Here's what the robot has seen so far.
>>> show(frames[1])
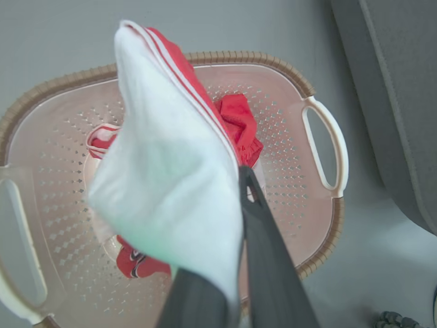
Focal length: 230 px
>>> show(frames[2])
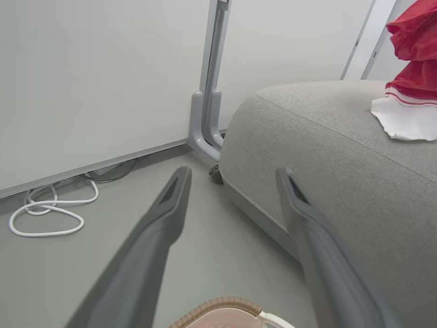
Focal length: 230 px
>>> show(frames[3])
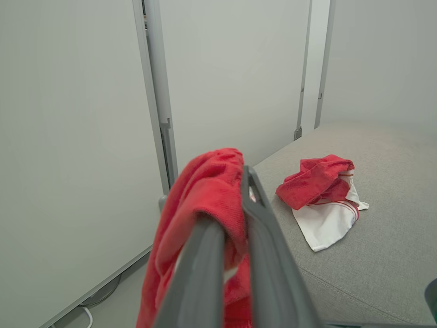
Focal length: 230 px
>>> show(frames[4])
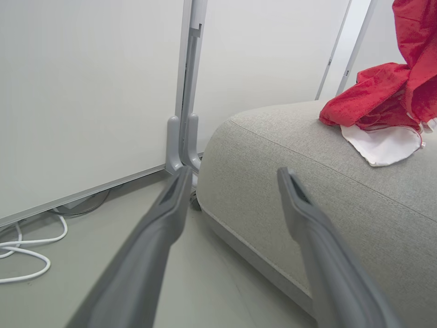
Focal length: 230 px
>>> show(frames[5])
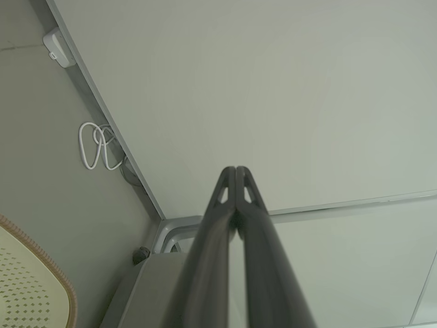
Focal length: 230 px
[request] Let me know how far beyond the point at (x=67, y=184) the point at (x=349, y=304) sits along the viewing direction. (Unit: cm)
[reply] 54.5
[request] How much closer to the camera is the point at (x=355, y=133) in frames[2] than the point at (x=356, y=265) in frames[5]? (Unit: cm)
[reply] 68.5
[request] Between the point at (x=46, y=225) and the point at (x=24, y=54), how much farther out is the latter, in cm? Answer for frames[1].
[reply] 10.6
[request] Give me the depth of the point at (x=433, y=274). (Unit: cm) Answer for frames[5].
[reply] 98.2
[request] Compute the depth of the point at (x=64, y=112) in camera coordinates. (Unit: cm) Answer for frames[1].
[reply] 21.9
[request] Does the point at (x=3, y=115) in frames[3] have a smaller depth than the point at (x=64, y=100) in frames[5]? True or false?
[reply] True.
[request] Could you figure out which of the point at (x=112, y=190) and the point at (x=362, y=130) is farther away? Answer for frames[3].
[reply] point at (x=362, y=130)
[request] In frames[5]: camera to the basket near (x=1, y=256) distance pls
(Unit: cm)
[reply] 39.6
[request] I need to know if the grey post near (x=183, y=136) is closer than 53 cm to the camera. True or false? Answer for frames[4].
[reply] False.
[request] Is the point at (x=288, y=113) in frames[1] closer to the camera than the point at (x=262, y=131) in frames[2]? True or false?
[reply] True.
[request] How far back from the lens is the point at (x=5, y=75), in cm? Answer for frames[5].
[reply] 53.0
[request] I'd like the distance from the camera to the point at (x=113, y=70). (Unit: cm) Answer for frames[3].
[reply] 58.5
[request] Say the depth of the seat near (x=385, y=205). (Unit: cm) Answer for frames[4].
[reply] 28.0
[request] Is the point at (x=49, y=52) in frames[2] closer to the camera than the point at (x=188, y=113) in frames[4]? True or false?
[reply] True.
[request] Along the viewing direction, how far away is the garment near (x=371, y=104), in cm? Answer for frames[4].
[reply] 34.1
